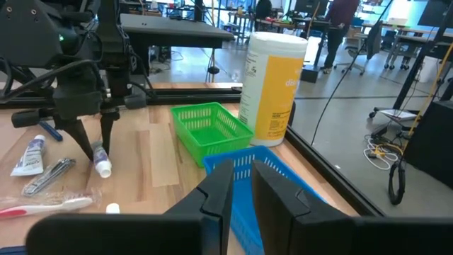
With respect to the fingers, the green basket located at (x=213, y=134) is located on the left.
The lateral move that lines the hand up with the small tube located at (x=29, y=166) is 11.9 in to the left.
Counting only the direction the gripper points, the small tube located at (x=29, y=166) is ahead of the jaw tips by 8.0 in.
